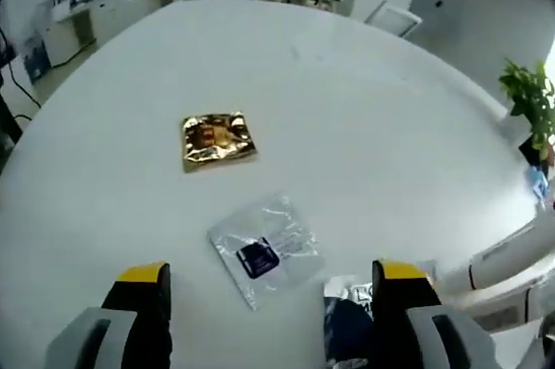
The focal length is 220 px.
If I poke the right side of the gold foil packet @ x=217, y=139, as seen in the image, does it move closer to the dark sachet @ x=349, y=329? no
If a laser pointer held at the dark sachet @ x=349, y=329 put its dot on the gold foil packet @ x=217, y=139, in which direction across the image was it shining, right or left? left
